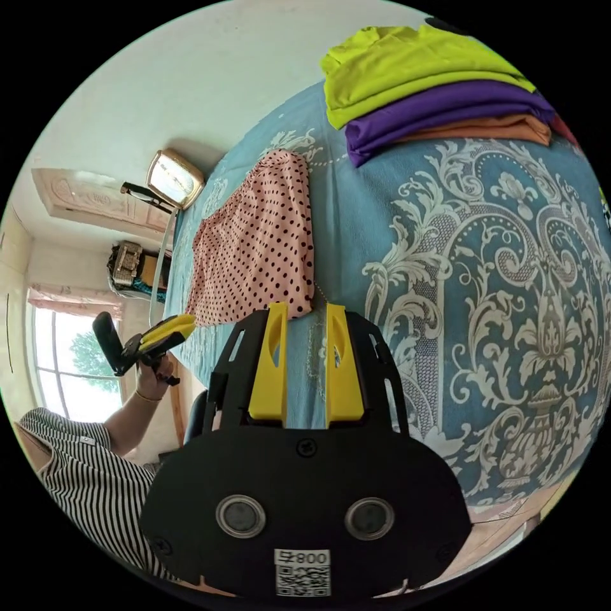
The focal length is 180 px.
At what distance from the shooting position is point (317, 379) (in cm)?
23.8

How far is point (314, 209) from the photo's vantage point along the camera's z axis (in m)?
0.29

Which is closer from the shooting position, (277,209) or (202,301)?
(277,209)

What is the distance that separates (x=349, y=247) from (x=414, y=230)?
0.09 meters

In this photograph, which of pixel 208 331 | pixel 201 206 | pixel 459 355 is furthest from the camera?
pixel 201 206

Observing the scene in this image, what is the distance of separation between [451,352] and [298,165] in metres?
0.42

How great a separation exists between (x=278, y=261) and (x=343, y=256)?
12.3cm

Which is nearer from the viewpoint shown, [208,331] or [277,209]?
[277,209]

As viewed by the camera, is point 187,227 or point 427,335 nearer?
point 427,335

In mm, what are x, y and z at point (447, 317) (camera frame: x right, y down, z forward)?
(144, 7, 151)

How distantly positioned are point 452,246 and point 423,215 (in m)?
0.05

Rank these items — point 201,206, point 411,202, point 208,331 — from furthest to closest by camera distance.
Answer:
point 201,206 → point 208,331 → point 411,202

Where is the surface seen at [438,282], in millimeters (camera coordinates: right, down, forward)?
(140, -30, 161)

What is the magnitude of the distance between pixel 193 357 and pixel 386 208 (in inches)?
27.78

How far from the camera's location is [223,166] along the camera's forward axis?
2.348ft

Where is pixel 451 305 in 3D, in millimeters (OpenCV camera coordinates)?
(148, -6, 150)

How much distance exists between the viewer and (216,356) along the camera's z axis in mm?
445

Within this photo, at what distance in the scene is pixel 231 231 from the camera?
0.47 metres

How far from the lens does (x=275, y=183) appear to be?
0.32 m

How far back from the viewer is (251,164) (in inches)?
19.61

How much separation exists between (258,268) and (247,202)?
215 millimetres

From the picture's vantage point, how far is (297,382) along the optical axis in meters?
0.26

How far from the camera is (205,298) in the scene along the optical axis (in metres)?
0.53
